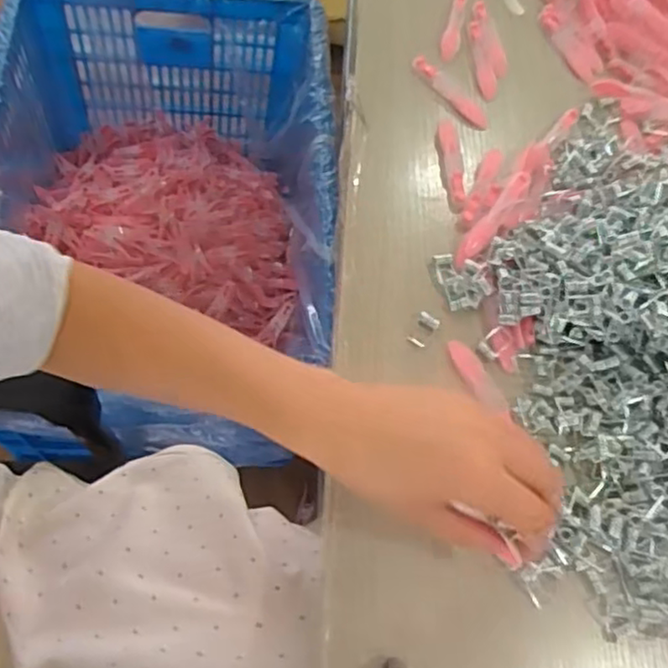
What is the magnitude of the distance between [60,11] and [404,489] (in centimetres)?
104.7

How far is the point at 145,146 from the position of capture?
1.150 m

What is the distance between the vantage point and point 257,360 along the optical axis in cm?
35.2

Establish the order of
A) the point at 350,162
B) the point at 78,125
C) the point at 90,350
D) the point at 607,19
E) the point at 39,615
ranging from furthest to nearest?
the point at 78,125, the point at 607,19, the point at 350,162, the point at 39,615, the point at 90,350

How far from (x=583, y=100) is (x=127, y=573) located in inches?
19.93

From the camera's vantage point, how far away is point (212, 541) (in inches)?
17.18

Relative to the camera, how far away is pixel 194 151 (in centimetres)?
117.1

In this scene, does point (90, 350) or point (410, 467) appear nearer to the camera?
point (410, 467)

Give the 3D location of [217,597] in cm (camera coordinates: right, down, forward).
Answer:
(-7.1, 15.9, 40.7)

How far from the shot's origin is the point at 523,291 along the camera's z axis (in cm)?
44.4

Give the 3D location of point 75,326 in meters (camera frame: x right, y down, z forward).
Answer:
(-0.145, -0.005, 0.366)

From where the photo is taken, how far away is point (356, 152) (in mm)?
507

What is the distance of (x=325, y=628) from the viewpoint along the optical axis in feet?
1.205

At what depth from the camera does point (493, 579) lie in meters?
0.394

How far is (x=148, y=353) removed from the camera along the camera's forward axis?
351 mm

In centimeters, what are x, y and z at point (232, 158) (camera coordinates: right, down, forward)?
(-19.7, -34.3, 126.7)

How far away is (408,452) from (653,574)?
0.179 metres

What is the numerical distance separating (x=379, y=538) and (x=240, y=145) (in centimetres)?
108.0

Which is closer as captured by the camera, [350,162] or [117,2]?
[350,162]

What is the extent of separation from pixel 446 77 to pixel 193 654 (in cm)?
45.9

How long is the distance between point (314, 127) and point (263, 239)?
20.7 centimetres

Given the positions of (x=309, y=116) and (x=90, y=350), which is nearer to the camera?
(x=90, y=350)

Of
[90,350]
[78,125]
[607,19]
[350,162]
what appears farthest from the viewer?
[78,125]
